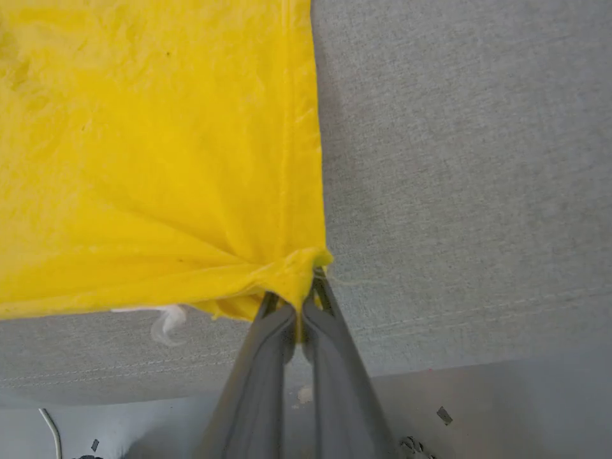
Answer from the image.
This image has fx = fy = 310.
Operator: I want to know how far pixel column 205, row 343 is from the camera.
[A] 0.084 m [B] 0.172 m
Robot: [B] 0.172 m
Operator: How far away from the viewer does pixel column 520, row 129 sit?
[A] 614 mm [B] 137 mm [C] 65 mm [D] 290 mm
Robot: [B] 137 mm
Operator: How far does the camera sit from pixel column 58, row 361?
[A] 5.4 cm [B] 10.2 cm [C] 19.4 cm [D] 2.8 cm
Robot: [C] 19.4 cm
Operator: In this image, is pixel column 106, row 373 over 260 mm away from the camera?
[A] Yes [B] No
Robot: [B] No
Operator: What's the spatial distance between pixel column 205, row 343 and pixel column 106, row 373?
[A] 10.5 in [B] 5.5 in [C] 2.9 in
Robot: [C] 2.9 in
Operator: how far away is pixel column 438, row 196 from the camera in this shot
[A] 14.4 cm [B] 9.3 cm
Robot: [A] 14.4 cm
